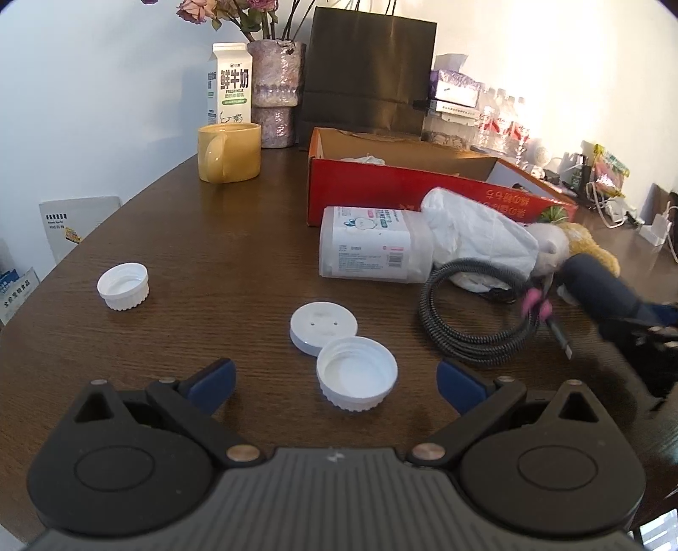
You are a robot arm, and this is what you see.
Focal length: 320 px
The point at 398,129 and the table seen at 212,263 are 52.2 cm apart.
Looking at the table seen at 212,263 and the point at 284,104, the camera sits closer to the table seen at 212,263.
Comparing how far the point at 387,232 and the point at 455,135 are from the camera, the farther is the point at 455,135.
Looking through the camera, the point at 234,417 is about 14.0 cm away.
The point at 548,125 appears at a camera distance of 66.6 cm.
